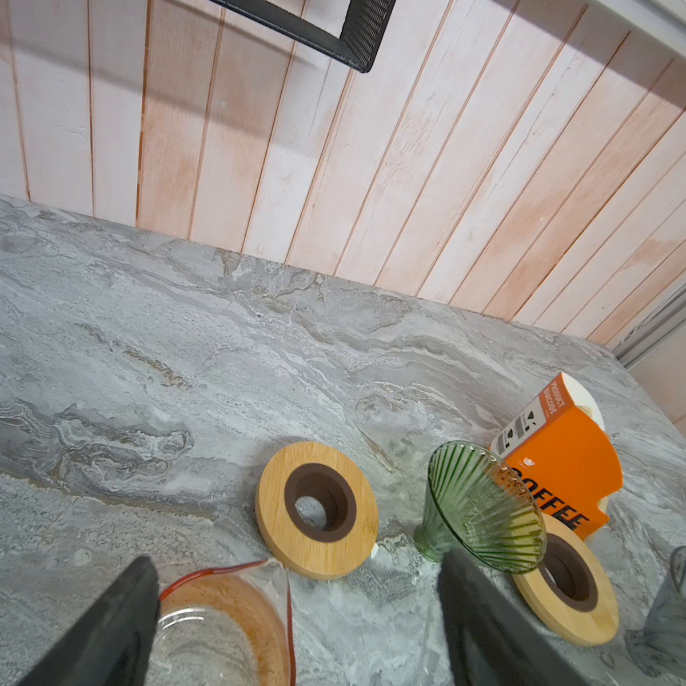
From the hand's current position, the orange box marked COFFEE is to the right.
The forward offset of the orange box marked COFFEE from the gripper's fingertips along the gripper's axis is 22.6 cm.
